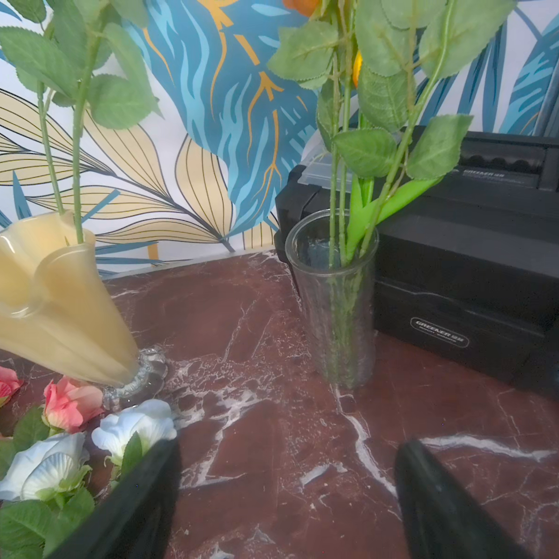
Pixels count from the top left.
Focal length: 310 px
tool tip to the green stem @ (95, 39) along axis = 172 mm.
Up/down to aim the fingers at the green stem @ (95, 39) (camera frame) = Up.
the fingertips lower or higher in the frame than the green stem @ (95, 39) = Lower.
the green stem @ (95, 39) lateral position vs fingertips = 120 mm to the left.
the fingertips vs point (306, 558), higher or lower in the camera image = Higher.
